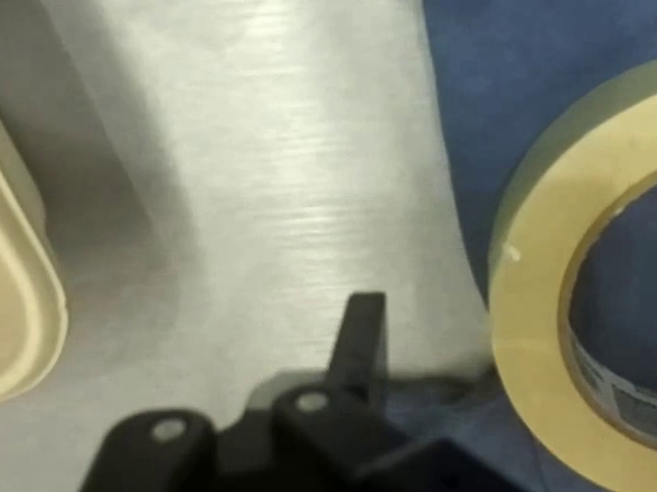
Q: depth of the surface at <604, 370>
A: 21.4 centimeters
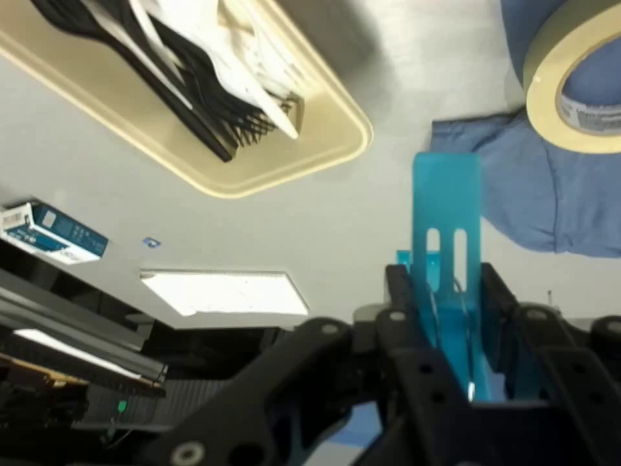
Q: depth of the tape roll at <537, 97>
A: 27.3 centimeters
